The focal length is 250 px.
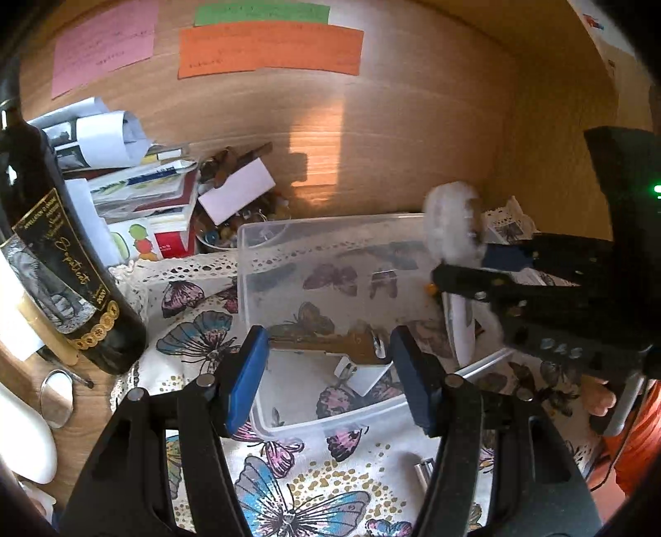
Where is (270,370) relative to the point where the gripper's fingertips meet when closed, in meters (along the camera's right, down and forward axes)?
(-0.046, 0.044, 0.048)

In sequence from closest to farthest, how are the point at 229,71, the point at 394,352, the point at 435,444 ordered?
the point at 394,352 < the point at 435,444 < the point at 229,71

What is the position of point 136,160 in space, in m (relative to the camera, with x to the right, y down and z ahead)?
(-0.171, -0.094, 0.159)

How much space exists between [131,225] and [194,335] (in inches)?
4.17

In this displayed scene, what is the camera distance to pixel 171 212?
0.176 metres

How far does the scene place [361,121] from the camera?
0.285 metres

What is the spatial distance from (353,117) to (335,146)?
0.045m

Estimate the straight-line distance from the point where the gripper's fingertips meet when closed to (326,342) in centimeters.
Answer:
1.2

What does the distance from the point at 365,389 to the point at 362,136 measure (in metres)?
0.292

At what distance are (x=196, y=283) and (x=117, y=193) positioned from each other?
0.110 m

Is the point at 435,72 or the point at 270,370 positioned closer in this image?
the point at 270,370

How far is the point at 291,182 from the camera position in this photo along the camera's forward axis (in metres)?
0.310

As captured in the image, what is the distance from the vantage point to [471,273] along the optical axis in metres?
0.129

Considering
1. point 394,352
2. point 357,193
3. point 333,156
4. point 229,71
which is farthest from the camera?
point 357,193

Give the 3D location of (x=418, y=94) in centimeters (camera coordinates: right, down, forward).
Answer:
(12.1, -23.8, 27.5)

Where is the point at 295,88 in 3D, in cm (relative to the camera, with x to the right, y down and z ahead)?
(-4.0, -20.0, 23.1)

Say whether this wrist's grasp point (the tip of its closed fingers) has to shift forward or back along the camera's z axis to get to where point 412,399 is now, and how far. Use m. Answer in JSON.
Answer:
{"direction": "back", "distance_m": 0.051}

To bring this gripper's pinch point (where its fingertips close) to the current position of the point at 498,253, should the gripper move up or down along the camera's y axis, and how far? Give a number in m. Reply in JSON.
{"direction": "up", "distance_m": 0.045}

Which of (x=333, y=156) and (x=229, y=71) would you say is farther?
(x=333, y=156)

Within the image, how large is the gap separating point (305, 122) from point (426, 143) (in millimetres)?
191

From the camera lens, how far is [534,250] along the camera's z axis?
0.136m

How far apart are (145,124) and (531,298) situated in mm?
356

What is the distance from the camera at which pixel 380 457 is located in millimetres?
135

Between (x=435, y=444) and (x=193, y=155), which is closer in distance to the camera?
(x=435, y=444)

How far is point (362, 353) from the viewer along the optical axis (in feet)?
0.377

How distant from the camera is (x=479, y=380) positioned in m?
0.179

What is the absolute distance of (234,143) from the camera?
25.1cm
